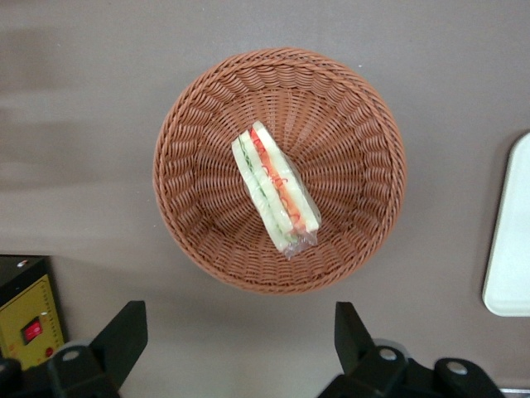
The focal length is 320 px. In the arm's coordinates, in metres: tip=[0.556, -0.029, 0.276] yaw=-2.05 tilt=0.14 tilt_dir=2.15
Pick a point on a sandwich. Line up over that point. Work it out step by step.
Sandwich: at (274, 189)
Going straight down, the gripper lands at: (265, 207)
Error right in the image ≈ 0.008 m
Error up in the image ≈ 0.017 m
Image right, in the arm's axes = (cos(yaw), sin(yaw)) = (cos(-2.05), sin(-2.05)) = (-0.461, -0.887)
Image up, in the arm's axes = (-sin(yaw), cos(yaw)) = (0.887, -0.461)
Move = error right * image right + error up * image up = 0.008 * (-0.461, -0.887) + 0.017 * (0.887, -0.461) = (0.011, -0.015) m
Target = tip + move = (0.556, -0.029) + (0.011, -0.015) = (0.567, -0.044) m
Distance to move = sqrt(0.011^2 + (-0.015)^2) = 0.019 m
Lined up before moving (within 0.02 m)? 0.019 < 0.02, so yes
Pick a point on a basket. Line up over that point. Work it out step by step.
Basket: at (199, 124)
Going straight down, the gripper lands at: (265, 207)
Error right in the image ≈ -0.086 m
Error up in the image ≈ 0.078 m
Image right, in the arm's axes = (cos(yaw), sin(yaw)) = (cos(-2.05), sin(-2.05)) = (-0.461, -0.887)
Image up, in the arm's axes = (-sin(yaw), cos(yaw)) = (0.887, -0.461)
Move = error right * image right + error up * image up = -0.086 * (-0.461, -0.887) + 0.078 * (0.887, -0.461) = (0.109, 0.040) m
Target = tip + move = (0.556, -0.029) + (0.109, 0.040) = (0.665, 0.011) m
Distance to move = sqrt(0.109^2 + 0.040^2) = 0.116 m
Lined up before moving (within 0.02 m)? 0.116 >= 0.02, so no
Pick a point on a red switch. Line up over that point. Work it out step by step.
Red switch: at (28, 328)
Going straight down, the gripper lands at: (265, 207)
Error right in the image ≈ -0.332 m
Error up in the image ≈ -0.189 m
Image right, in the arm's axes = (cos(yaw), sin(yaw)) = (cos(-2.05), sin(-2.05)) = (-0.461, -0.887)
Image up, in the arm's axes = (-sin(yaw), cos(yaw)) = (0.887, -0.461)
Move = error right * image right + error up * image up = -0.332 * (-0.461, -0.887) + (-0.189) * (0.887, -0.461) = (-0.015, 0.382) m
Target = tip + move = (0.556, -0.029) + (-0.015, 0.382) = (0.541, 0.353) m
Distance to move = sqrt((-0.015)^2 + 0.382^2) = 0.382 m
Lined up before moving (within 0.02 m)? 0.382 >= 0.02, so no
